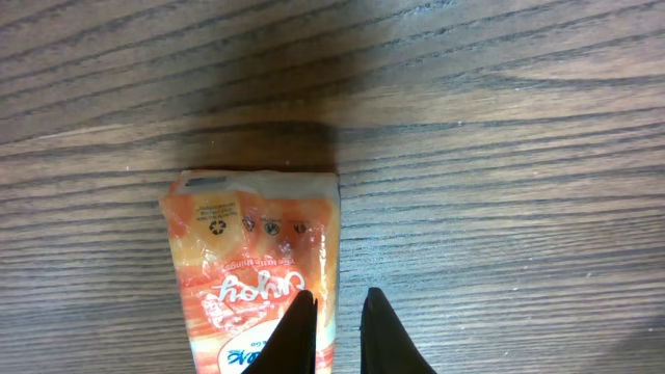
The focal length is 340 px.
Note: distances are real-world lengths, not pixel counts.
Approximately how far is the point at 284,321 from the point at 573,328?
0.14 meters

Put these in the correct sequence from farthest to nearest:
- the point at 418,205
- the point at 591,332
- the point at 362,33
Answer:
the point at 591,332, the point at 418,205, the point at 362,33

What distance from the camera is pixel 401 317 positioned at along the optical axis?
144 mm

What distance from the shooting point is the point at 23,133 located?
0.371 ft

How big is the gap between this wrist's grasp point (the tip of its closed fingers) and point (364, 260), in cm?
4.0

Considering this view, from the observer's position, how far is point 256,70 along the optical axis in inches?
4.08

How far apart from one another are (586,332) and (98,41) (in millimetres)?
216

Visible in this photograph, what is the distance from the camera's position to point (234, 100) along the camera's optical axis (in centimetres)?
10.7

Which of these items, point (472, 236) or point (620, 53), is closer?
point (620, 53)

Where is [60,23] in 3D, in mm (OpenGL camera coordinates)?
(-81, 49, -99)

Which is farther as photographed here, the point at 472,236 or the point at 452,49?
the point at 472,236

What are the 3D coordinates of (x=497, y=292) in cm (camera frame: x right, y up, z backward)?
(6.7, -4.3, -13.7)

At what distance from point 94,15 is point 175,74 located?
0.03 m

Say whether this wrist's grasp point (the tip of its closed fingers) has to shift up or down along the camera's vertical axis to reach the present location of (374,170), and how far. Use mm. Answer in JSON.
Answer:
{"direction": "up", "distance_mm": 39}

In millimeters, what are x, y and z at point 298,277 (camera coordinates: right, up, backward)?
(-11, -27, -103)

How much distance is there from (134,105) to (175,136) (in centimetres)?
1.5

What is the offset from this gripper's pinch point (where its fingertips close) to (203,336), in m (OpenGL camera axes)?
(-0.043, -0.016, -0.017)

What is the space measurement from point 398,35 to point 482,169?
0.05 m

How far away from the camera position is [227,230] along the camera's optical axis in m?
0.10

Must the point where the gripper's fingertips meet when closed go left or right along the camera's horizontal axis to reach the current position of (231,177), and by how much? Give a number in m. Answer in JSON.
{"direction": "left", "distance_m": 0.033}

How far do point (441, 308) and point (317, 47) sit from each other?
11.3cm

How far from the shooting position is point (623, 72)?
0.10 meters

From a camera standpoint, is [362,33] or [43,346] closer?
[362,33]

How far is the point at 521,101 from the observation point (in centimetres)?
10.6

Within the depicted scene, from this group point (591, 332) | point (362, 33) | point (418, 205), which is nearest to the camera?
point (362, 33)

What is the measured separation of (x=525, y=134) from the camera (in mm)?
110

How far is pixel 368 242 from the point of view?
0.13 meters
